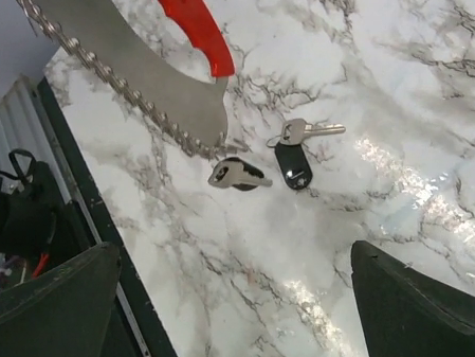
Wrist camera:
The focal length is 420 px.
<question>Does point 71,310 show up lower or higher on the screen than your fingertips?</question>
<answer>lower</answer>
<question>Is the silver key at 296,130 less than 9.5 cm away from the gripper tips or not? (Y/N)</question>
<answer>N</answer>
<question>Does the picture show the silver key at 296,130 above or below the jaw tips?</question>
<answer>above</answer>
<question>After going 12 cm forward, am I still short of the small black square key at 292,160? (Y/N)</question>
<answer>Y</answer>
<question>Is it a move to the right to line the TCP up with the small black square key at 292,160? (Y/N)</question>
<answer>Y</answer>
